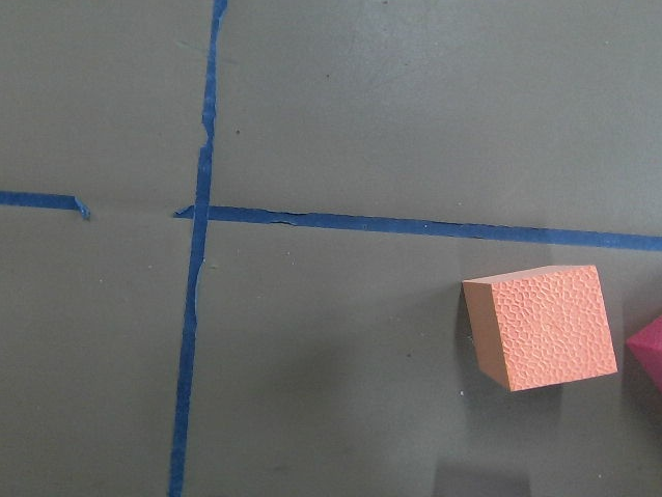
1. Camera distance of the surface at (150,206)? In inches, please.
13.2 inches.
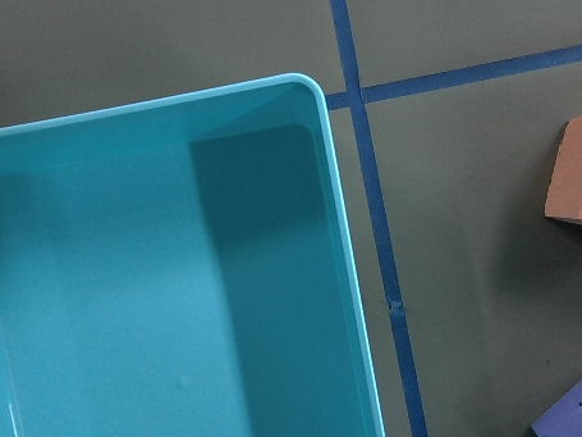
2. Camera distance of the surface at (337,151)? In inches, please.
14.7 inches.
